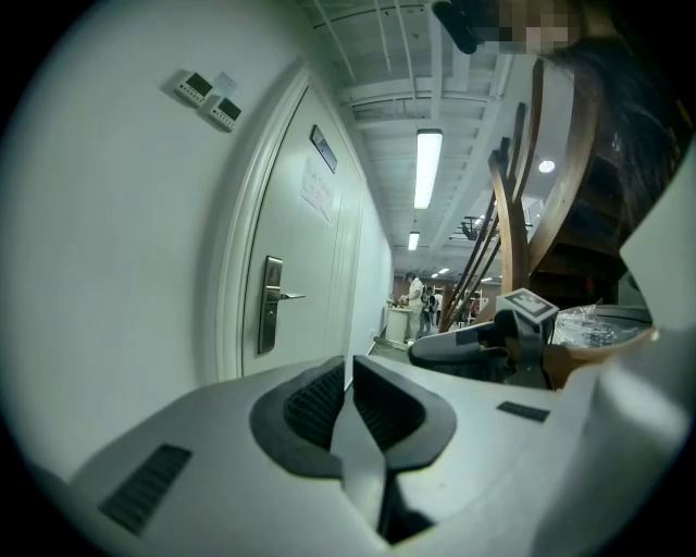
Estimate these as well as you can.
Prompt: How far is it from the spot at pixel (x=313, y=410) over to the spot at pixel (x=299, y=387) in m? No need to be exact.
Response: 0.02

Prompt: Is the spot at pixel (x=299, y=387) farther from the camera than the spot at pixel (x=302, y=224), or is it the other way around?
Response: spot at pixel (x=302, y=224)

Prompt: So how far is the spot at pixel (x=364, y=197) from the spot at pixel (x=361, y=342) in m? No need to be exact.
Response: 1.62

